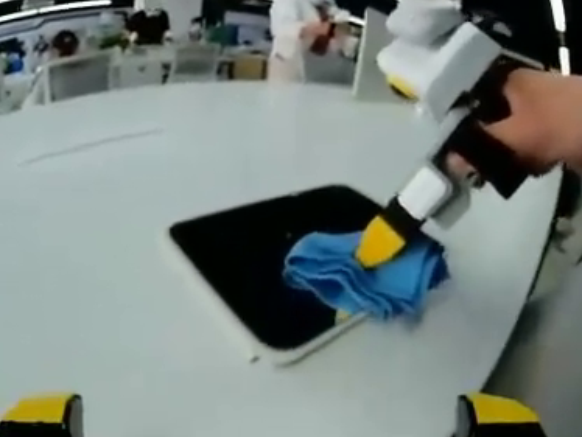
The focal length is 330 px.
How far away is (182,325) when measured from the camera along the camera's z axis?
0.634 ft

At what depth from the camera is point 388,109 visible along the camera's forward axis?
1150mm

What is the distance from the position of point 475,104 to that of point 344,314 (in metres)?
0.166

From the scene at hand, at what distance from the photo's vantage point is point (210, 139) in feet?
1.717

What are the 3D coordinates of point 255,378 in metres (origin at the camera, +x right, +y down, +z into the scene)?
(-0.019, 0.090, 0.170)

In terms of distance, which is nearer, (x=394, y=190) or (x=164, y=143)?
(x=394, y=190)

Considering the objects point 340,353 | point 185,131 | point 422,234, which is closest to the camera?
point 340,353

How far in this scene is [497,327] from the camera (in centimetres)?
23.4

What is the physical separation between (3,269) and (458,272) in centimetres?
41.7

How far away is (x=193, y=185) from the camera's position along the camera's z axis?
1.206 ft

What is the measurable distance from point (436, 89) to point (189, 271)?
207 millimetres

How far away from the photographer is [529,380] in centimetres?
18.7

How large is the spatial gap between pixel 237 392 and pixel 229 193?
0.238 meters

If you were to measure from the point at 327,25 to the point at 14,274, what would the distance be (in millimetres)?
1720

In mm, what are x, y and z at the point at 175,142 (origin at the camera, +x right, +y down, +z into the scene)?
(-181, -124, 494)

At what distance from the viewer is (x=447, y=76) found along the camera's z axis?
0.163 m

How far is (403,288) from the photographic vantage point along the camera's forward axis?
0.218 m

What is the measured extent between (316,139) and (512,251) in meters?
0.391

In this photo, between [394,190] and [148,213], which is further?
[394,190]

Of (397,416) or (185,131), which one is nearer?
(397,416)

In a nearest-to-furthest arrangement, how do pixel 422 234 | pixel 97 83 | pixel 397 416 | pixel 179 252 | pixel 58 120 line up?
pixel 397 416, pixel 422 234, pixel 179 252, pixel 58 120, pixel 97 83

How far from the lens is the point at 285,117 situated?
0.737 metres

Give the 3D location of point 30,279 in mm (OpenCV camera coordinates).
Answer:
(-203, 43, 196)
